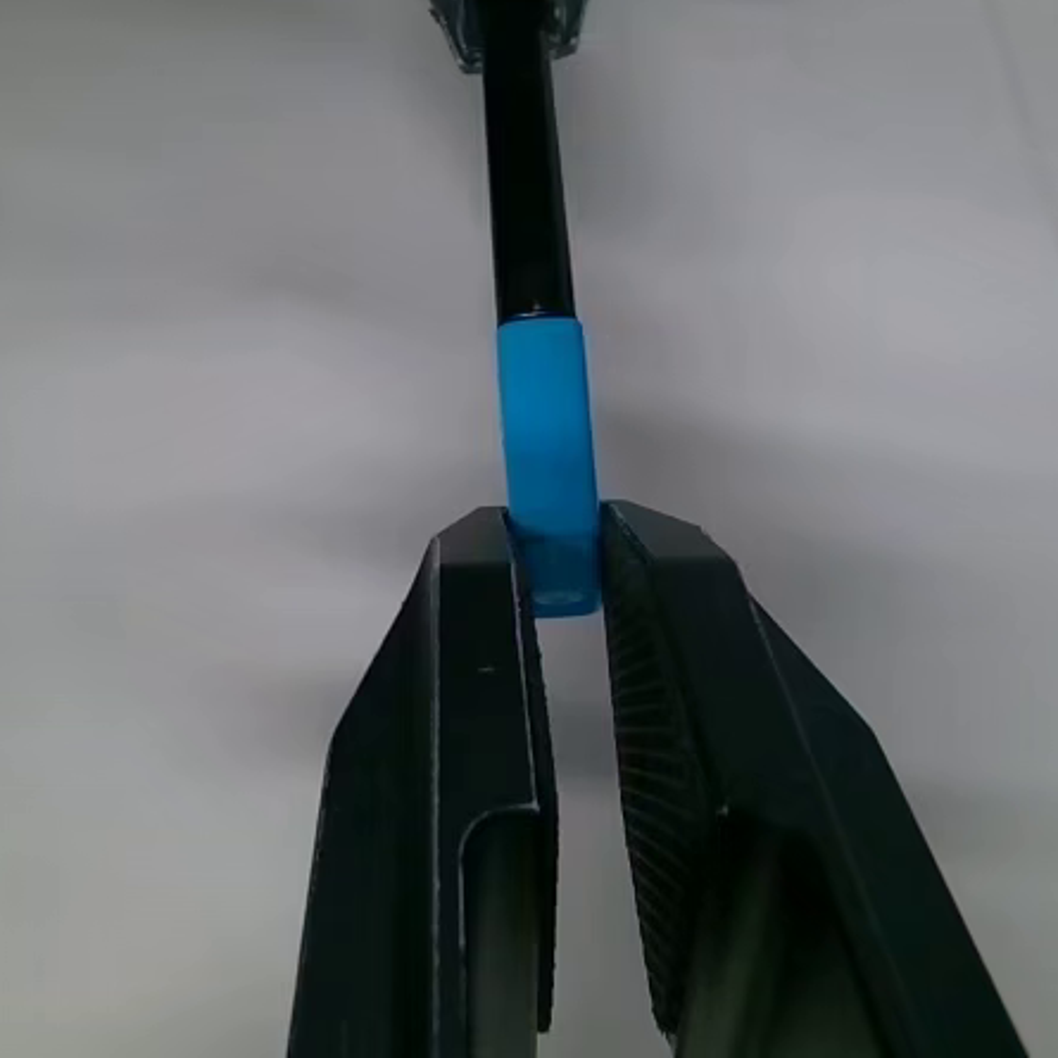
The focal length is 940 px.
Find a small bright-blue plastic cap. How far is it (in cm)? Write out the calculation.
Location: (538, 455)
Edge pixels: (538, 318), (562, 616)
Apparent size = √((562 - 538)² + (616 - 318)²) = 299 px
Real size ≈ 3.2 cm
Depth = focal length · real size / apparent size = 940 · 3.2 / 299 = 10.1 cm
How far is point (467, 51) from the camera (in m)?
0.124
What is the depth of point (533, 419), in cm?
9.8
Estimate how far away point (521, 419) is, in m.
0.099
